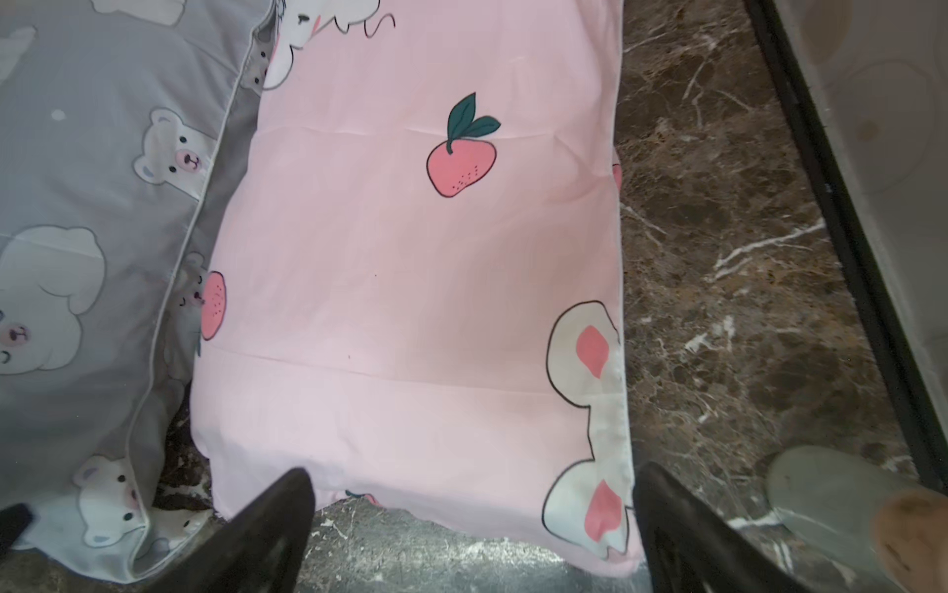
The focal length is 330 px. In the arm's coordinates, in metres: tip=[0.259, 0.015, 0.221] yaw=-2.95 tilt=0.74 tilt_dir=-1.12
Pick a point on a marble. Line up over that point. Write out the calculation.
Marble: pixel (752, 365)
Where the gripper would land: (527, 417)
Offset right in the picture ≈ 0.183 m
Offset up in the picture ≈ 0.042 m
Picture right, in the arm's axes = (cos(yaw), sin(yaw)) = (cos(-2.95), sin(-2.95)) = (-0.982, -0.190)
Picture up, in the arm's axes = (-sin(yaw), cos(yaw)) = (0.190, -0.982)
Move = offset right * picture right + offset up * picture up = 0.183 * (-0.982, -0.190) + 0.042 * (0.190, -0.982) = (-0.172, -0.076) m
Target = tip + move = (0.259, 0.015) + (-0.172, -0.076) = (0.087, -0.061) m
Length of the move = sqrt((-0.172)^2 + (-0.076)^2) = 0.188 m
Lined up before the move (within 0.02 m)? 0.188 >= 0.02, so no
